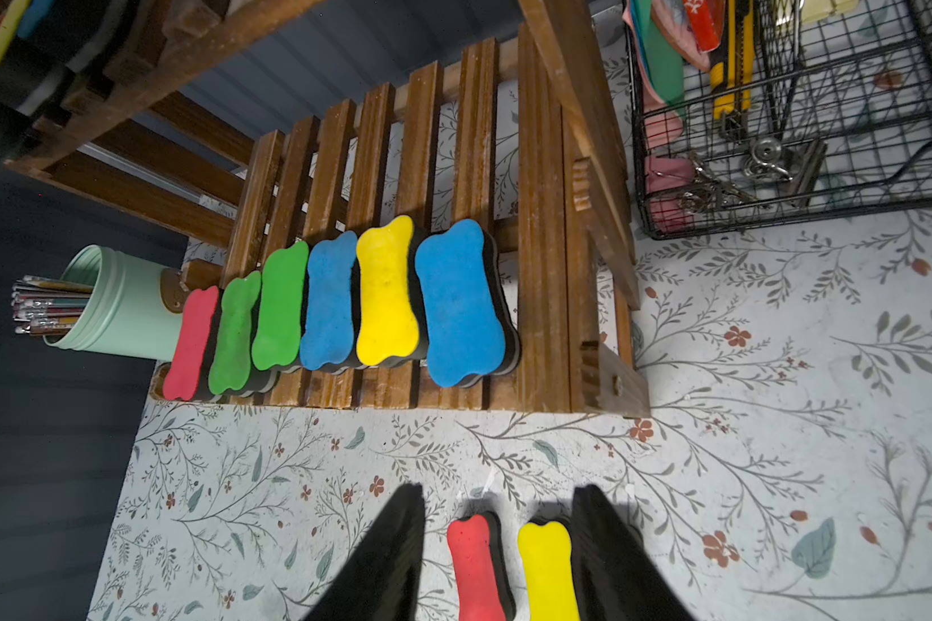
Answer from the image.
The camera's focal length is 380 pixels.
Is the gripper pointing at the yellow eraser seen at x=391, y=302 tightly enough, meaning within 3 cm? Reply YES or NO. NO.
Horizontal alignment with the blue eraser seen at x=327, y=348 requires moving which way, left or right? Left.
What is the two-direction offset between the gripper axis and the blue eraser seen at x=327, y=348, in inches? Left by 3.7 in; down by 1.2 in.
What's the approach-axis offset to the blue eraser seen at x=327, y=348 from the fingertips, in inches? 4.1 in.
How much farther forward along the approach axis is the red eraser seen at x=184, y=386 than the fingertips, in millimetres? 130 mm.
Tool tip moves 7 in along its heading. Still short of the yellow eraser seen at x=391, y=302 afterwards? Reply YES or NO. NO.
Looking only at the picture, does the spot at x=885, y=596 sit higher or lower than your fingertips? Lower.
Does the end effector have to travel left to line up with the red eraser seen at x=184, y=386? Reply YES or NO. YES.
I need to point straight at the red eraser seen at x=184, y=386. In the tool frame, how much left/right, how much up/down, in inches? Left by 8.1 in; down by 3.0 in.
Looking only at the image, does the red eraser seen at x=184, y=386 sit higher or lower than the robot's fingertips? Higher.
